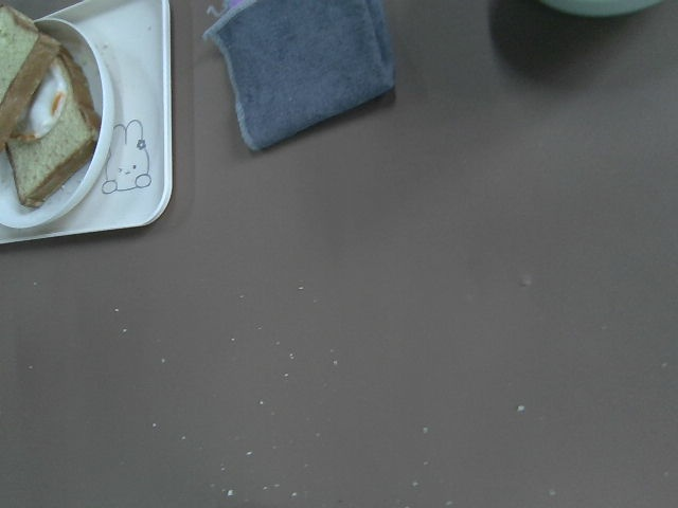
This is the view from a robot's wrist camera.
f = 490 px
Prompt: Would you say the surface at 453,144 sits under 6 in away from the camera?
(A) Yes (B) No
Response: B

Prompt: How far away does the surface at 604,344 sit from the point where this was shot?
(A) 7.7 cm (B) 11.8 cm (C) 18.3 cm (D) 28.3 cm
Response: D

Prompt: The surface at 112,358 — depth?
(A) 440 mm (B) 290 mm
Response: A

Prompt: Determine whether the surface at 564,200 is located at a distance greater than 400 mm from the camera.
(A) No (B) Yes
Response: A

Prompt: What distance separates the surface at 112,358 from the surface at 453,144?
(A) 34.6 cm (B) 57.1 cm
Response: A

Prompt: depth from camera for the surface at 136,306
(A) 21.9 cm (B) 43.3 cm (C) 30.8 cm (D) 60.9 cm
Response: B

